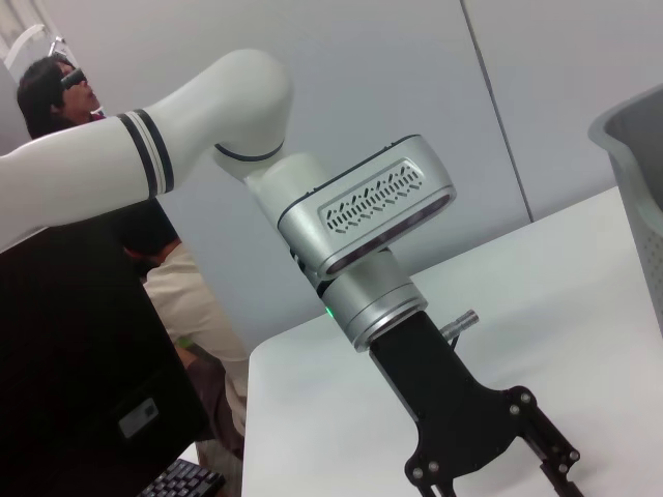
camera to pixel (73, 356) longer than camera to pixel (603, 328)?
Yep.
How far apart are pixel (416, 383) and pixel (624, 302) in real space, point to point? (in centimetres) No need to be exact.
Around 25 cm.
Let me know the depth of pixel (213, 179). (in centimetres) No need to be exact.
Around 70 cm.
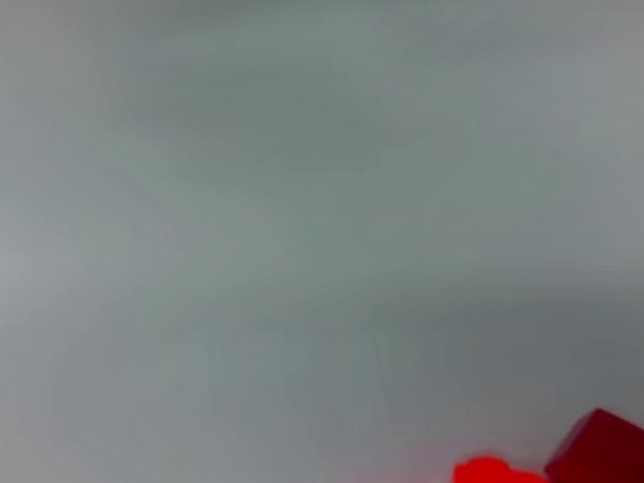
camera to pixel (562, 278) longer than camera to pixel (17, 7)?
Nope.
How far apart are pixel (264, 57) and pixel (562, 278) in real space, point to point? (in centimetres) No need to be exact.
Around 12 cm.
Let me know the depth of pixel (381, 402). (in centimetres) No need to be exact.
Around 23 cm.
